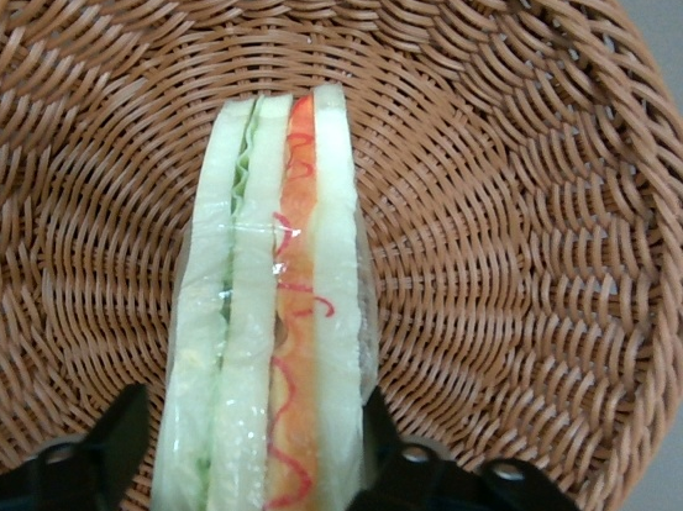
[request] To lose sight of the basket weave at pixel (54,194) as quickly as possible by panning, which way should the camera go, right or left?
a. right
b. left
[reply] a
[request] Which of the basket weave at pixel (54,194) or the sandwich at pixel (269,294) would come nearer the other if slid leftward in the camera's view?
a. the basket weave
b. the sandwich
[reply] b
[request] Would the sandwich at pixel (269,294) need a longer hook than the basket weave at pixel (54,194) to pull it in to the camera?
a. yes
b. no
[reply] b
